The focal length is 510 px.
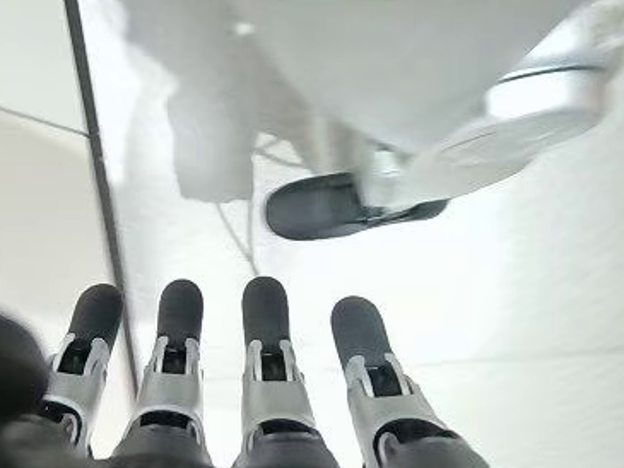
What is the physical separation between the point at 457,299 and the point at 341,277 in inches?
4.40

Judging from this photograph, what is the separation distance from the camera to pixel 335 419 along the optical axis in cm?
56.0

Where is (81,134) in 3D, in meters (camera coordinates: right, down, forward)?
(-0.206, -0.093, 0.443)

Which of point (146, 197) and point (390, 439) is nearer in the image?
point (390, 439)

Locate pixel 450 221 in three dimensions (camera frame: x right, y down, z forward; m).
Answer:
(0.128, -0.009, 0.552)

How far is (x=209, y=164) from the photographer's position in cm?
55.5

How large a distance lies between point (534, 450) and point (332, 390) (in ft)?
0.655

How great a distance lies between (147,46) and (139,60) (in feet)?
0.053

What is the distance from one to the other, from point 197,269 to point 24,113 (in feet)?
0.835

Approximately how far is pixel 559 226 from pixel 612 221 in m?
0.042

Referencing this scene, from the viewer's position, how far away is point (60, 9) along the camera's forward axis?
0.441m

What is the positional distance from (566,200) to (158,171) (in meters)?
0.393

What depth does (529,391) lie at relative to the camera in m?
0.554

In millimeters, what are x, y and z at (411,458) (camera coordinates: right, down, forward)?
(16, 35, 83)

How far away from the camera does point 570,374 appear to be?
552mm

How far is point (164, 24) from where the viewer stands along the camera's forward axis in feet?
1.809

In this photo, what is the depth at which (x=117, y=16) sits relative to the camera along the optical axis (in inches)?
21.68

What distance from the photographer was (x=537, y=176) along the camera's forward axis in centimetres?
54.9

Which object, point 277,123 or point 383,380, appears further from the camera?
point 277,123

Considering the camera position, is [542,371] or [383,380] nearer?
[383,380]

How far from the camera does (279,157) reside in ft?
1.820
